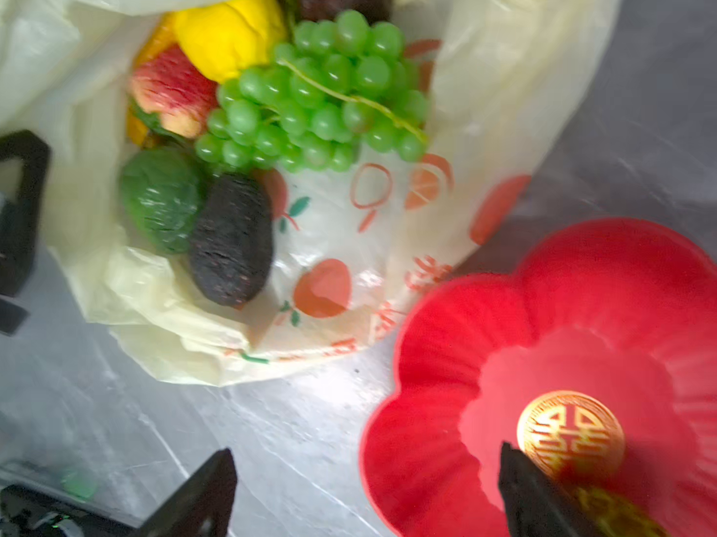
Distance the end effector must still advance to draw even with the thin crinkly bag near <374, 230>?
Close to 16.2cm.
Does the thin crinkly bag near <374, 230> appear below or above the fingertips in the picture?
The thin crinkly bag near <374, 230> appears above the fingertips in the picture.
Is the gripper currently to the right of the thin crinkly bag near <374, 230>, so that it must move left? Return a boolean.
False
